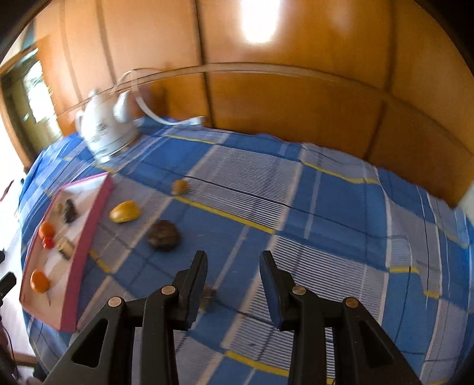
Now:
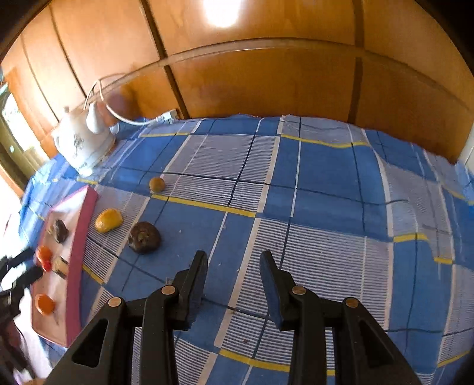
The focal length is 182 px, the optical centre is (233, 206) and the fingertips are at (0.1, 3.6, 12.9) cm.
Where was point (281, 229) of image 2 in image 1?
[295, 248]
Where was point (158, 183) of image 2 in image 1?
[181, 186]
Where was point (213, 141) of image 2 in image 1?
[239, 155]
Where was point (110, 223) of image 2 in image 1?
[126, 215]
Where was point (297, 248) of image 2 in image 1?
[307, 267]
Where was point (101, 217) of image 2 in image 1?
[118, 207]
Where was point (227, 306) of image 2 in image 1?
[238, 311]
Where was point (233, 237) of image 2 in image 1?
[251, 249]
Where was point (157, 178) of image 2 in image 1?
[181, 181]
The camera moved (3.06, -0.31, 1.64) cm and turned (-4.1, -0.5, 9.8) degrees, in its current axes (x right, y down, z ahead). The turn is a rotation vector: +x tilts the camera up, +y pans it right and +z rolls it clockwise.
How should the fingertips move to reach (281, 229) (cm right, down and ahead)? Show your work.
Match in image 1: (295, 248)
Lens distortion: too large to triangulate
Estimated depth ≈ 19.6 cm
Right of the camera = (x - centre x) × depth / focal length = (281 - 233) × 19.6 / 182 = 5.2 cm
Down from the camera = (y - centre y) × depth / focal length = (229 - 206) × 19.6 / 182 = 2.5 cm
Offset = (right, down, depth) - fingertips = (5.2, 2.5, 19.6) - (0.1, 3.6, 12.9) = (5.1, -1.1, 6.7) cm
Would the fingertips close on that exact spot? no
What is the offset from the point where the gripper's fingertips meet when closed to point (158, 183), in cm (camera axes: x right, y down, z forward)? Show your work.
Match in image 1: (181, 186)
Lens distortion: too large to triangulate
Estimated depth ≈ 25.6 cm
Right of the camera ≈ -11.3 cm
Down from the camera ≈ -3.5 cm
Offset = (right, down, depth) - fingertips = (-11.3, -3.5, 25.6) - (0.1, 3.6, 12.9) = (-11.4, -7.1, 12.7) cm
Would the fingertips close on that exact spot? no
